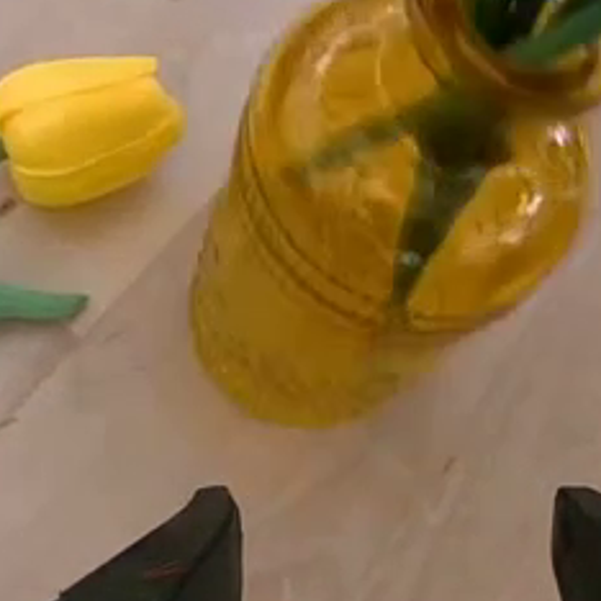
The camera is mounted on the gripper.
- the yellow tulip located at (86,129) measured width: 0.042 metres
- range to the yellow tulip located at (86,129): 0.195 metres
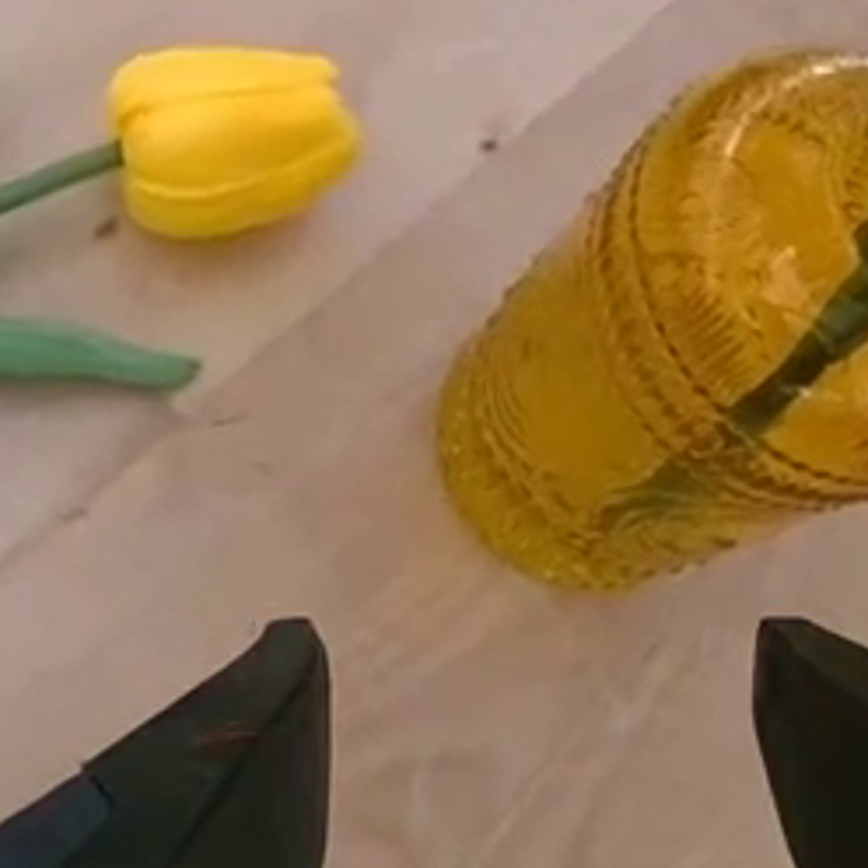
- range to the yellow tulip located at (222,134): 0.199 metres
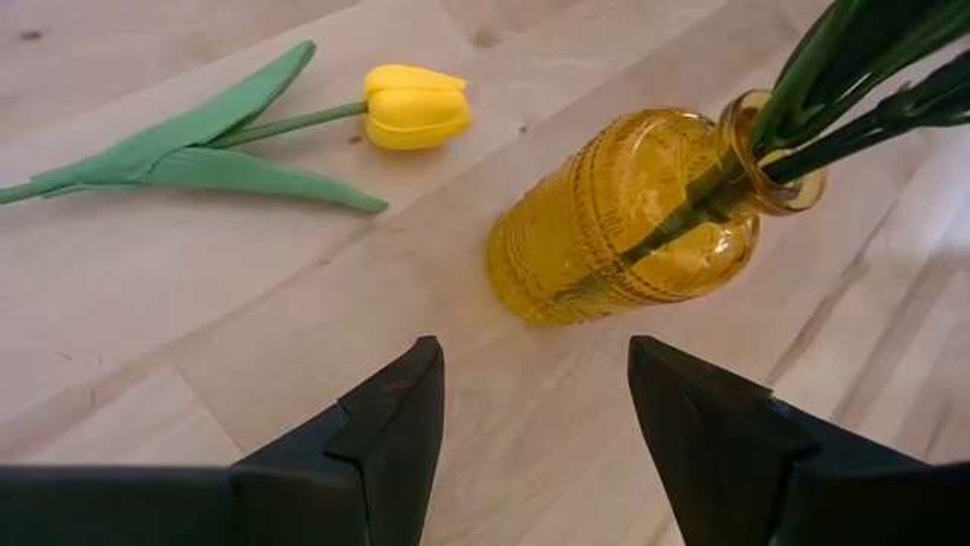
- range to the yellow tulip located at (413,106): 0.196 metres
